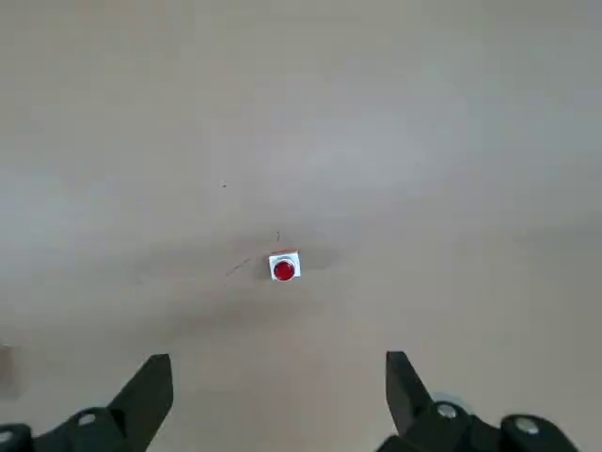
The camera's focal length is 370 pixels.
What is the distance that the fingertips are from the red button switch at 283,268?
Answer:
It measures 10.9in.
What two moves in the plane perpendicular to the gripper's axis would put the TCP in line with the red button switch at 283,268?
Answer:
Go 0.6in left and 1.0in down.
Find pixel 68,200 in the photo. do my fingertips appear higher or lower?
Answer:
The fingertips are lower in the photo.
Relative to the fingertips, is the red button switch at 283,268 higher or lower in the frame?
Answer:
The red button switch at 283,268 is higher in the frame.
